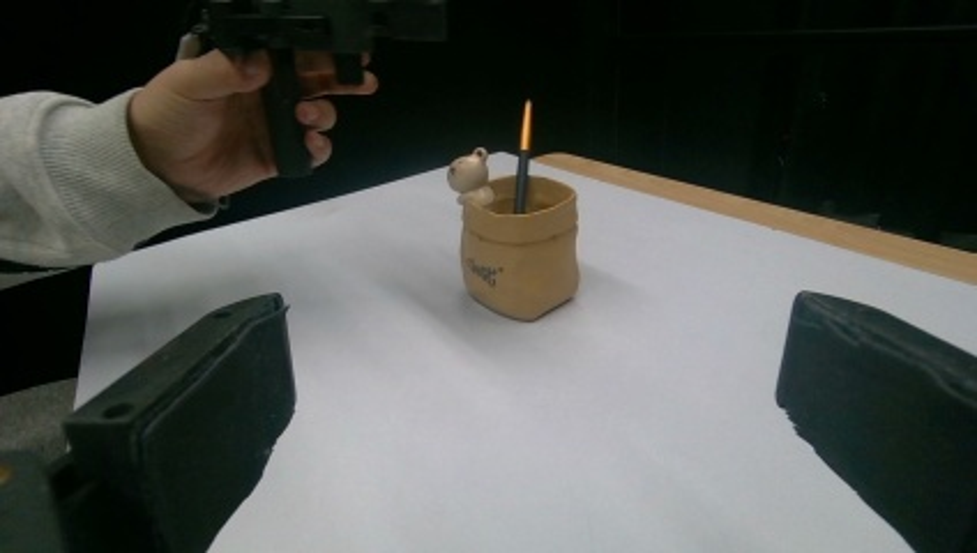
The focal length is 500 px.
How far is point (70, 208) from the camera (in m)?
0.291
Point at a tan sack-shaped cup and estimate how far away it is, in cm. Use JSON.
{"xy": [519, 270], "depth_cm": 31.6}
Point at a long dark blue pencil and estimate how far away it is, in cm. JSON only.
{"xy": [524, 194], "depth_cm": 33.9}
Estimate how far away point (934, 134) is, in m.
1.371
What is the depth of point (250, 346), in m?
0.075
